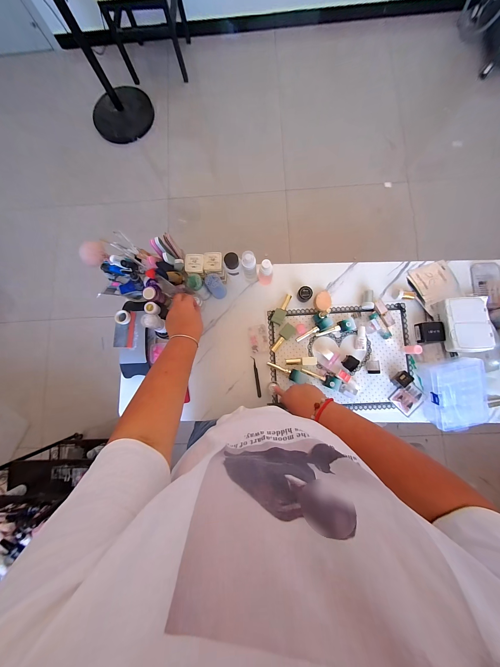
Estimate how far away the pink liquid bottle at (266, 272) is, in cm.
61.3
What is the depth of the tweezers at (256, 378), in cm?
62.9
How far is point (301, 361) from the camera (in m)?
0.604
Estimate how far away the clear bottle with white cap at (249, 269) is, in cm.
59.9
